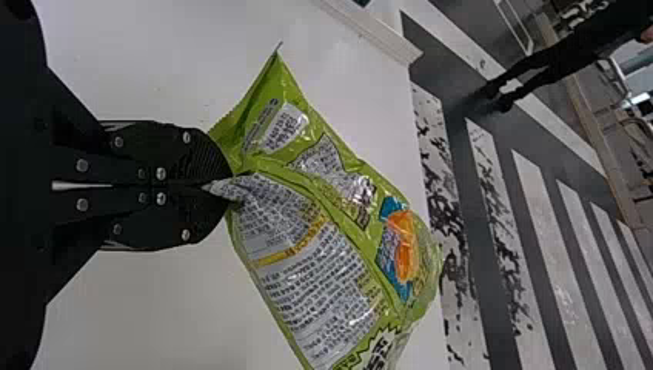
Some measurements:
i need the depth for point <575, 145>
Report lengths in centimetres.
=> Roughly 480.4 cm
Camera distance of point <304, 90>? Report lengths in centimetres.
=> Roughly 50.3 cm
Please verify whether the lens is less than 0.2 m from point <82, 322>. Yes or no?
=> No
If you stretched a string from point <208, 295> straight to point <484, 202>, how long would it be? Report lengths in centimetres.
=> Roughly 237.3 cm
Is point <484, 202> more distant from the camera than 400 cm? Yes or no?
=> No
